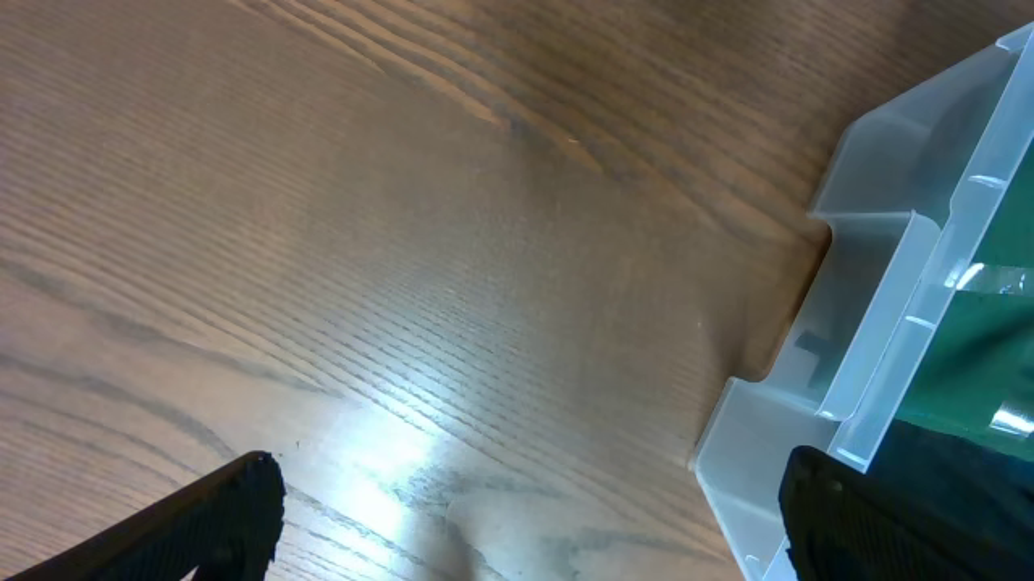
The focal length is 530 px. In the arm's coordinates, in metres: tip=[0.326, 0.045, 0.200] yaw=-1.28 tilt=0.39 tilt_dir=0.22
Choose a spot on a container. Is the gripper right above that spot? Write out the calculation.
Container: at (928, 155)
Where the gripper would land: (506, 324)
Gap right in the image ~ 0.196 m
Gap up in the image ~ 0.090 m
Image right, in the arm's axes = (cos(yaw), sin(yaw)) = (cos(-1.28), sin(-1.28)) = (0.287, -0.958)
Image up, in the arm's axes = (-sin(yaw), cos(yaw)) = (0.958, 0.287)
Move = gap right * image right + gap up * image up = 0.196 * (0.287, -0.958) + 0.090 * (0.958, 0.287) = (0.142, -0.162) m
New position = tip + move = (0.326, 0.045) + (0.142, -0.162) = (0.468, -0.117) m
Distance to move = sqrt(0.142**2 + (-0.162)**2) = 0.215 m
Lined up (within 0.02 m)? 0.215 >= 0.02, so no
